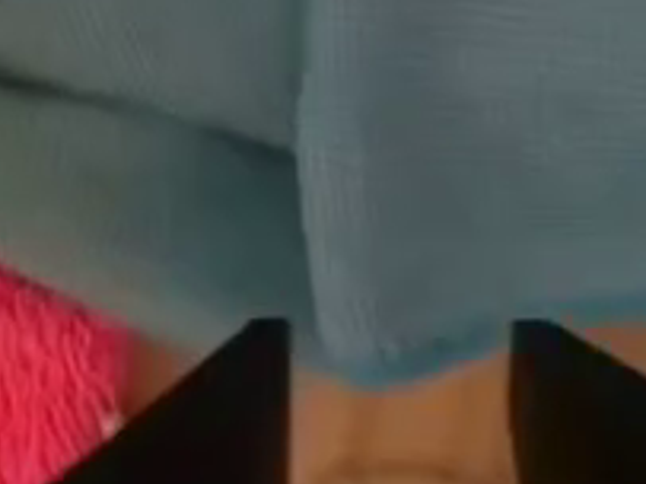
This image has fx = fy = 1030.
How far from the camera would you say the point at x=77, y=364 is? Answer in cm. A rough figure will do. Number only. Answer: 17
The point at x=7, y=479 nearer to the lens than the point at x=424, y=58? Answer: Nope
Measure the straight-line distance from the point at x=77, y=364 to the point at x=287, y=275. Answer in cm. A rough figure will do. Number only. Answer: 4
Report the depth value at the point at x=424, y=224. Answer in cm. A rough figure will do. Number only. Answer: 15
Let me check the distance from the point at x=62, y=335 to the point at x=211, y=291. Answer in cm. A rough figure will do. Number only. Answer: 3
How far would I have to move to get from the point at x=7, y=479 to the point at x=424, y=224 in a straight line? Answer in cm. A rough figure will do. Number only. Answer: 8
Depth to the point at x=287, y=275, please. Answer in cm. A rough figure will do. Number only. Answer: 15
